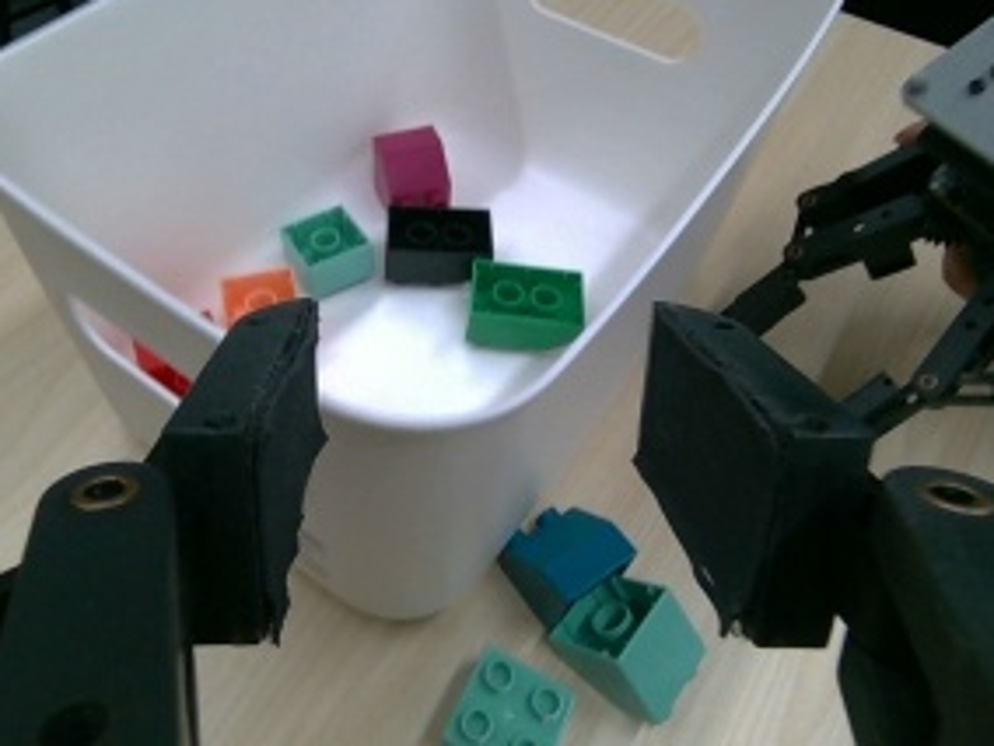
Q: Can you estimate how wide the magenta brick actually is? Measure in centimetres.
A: 3.5
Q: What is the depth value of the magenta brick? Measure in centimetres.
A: 36.6
